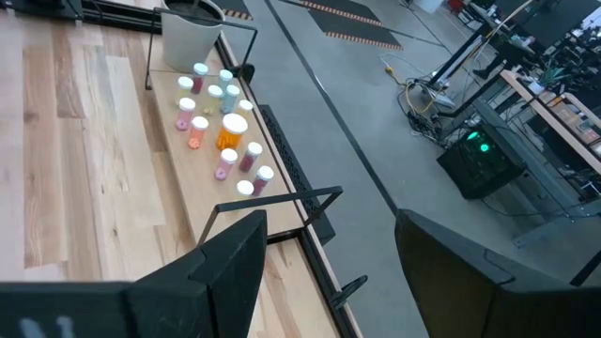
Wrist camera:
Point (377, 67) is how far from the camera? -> About 146.5 in.
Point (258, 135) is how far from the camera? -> About 25.9 in.
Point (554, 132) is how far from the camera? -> About 102.8 in.
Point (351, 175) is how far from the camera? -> About 88.4 in.
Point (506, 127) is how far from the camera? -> About 107.2 in.
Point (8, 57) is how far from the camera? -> About 21.5 in.
